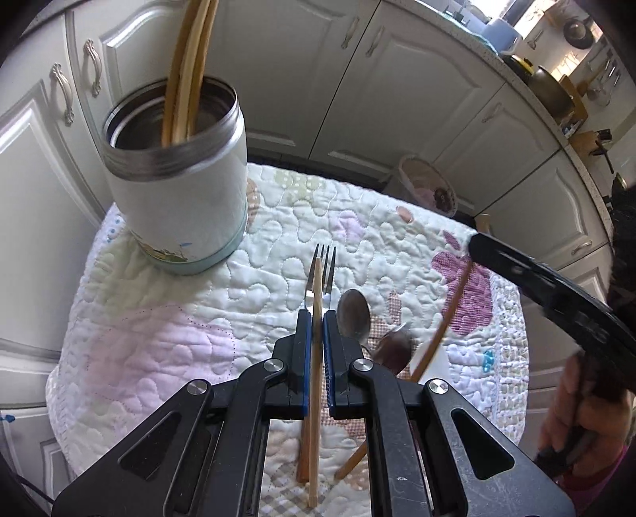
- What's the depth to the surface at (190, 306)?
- By my estimate, the surface at (190, 306) is 17.8 centimeters from the camera.
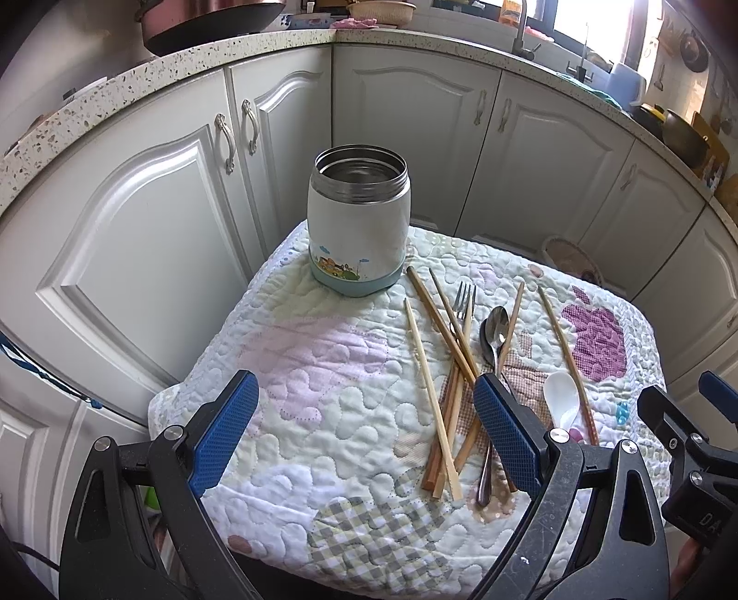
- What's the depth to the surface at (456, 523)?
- By my estimate, the surface at (456, 523) is 16.9 centimeters from the camera.
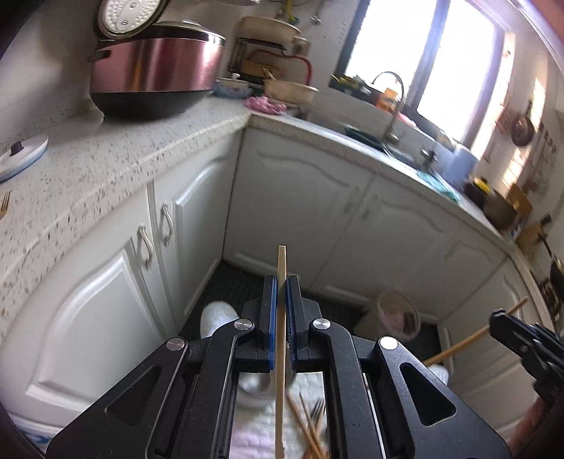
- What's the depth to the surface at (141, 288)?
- By my estimate, the surface at (141, 288) is 37.3 centimeters from the camera.
